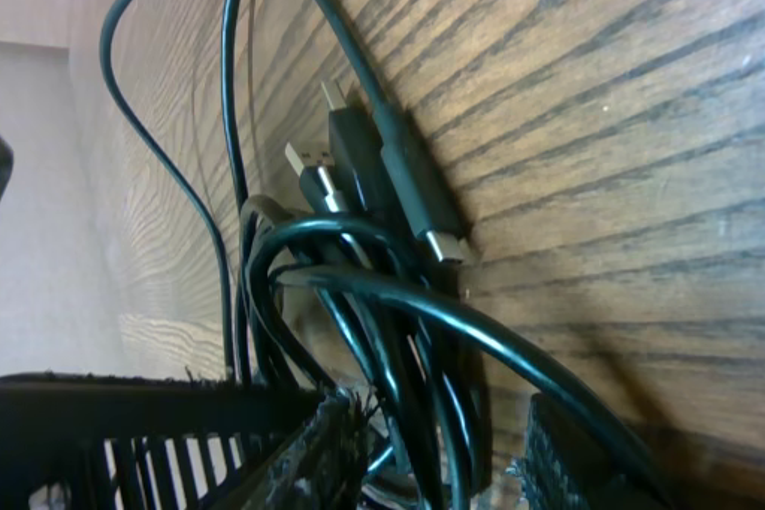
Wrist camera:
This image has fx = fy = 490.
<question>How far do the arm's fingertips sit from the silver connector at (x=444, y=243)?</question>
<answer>approx 35 millimetres</answer>
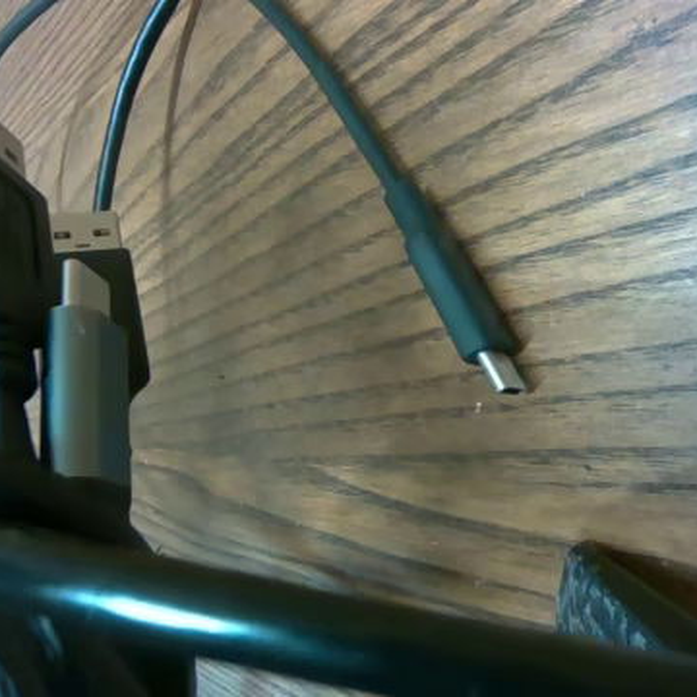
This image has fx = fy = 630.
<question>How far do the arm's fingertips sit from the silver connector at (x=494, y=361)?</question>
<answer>approx 40 millimetres</answer>
